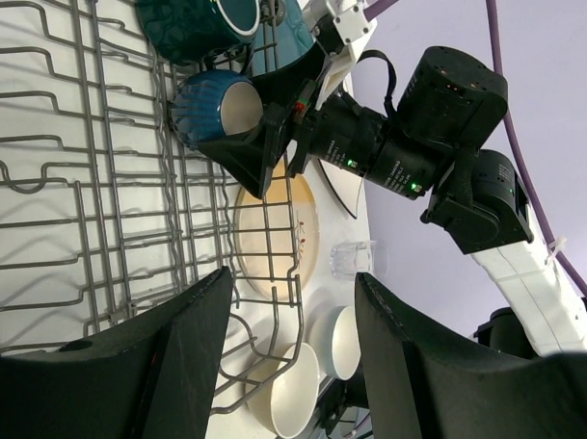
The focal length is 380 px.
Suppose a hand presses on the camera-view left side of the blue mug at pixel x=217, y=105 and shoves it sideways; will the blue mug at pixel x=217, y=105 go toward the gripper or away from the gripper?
Toward the gripper
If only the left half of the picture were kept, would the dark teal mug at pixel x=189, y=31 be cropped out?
No
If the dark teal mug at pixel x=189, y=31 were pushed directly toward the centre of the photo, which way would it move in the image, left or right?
Right
